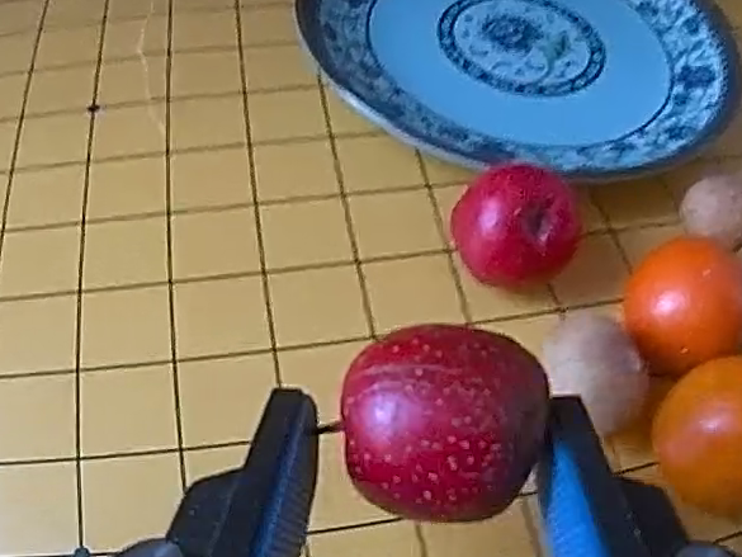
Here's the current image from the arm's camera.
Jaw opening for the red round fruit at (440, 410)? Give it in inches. 1.1 in.
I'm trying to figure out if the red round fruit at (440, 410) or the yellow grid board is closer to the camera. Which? The red round fruit.
